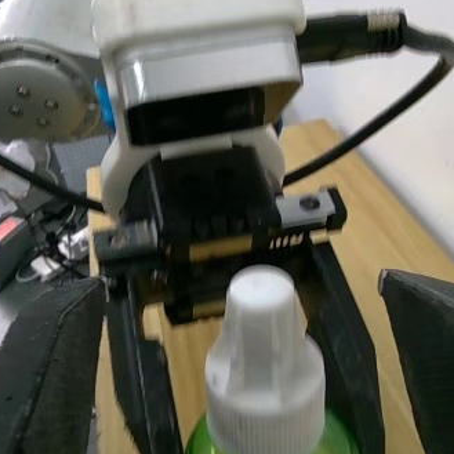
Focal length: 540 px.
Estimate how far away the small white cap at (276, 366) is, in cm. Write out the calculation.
Actual span: about 2.4 cm
Endpoints: (205, 369), (323, 365)
Apparent span = sqrt((323 - 205)^2 + (369 - 365)^2) = 118 px
Distance = focal length * actual span / apparent span = 540 * 2.4 / 118 = 11.0 cm
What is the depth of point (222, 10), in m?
0.113
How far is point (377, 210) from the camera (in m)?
0.491
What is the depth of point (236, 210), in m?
0.157
